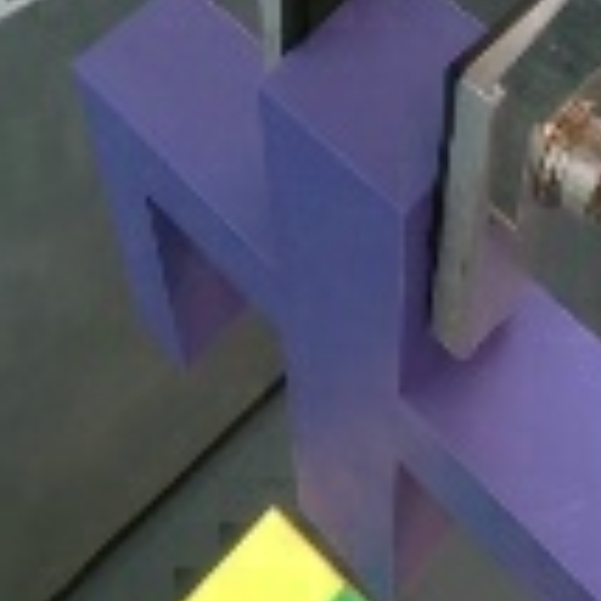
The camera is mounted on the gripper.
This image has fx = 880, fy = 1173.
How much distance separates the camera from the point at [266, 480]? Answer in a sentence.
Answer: Along the camera's viewing axis, the point at [266, 480] is 19.9 inches out.
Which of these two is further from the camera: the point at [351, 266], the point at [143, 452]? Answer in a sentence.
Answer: Comparing the point at [143, 452] and the point at [351, 266], the more distant object is the point at [143, 452].
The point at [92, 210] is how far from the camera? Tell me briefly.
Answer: The point at [92, 210] sits 19.0 inches from the camera.
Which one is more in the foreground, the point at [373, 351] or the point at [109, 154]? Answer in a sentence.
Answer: Between the point at [373, 351] and the point at [109, 154], the lens is nearest to the point at [373, 351].
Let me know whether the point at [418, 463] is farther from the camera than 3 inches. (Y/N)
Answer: Y
